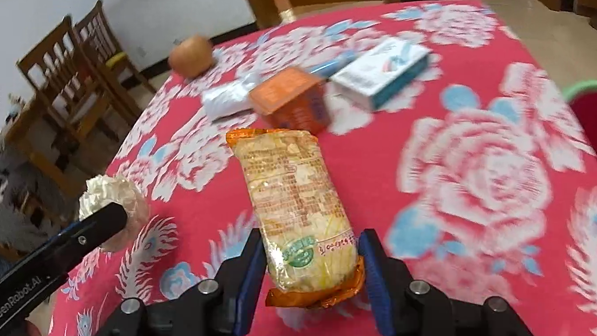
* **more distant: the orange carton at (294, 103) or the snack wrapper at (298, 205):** The orange carton.
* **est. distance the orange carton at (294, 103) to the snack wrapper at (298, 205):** 0.097 metres.
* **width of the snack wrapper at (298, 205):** 0.039 metres.
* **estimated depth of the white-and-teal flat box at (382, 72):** 0.218 metres.
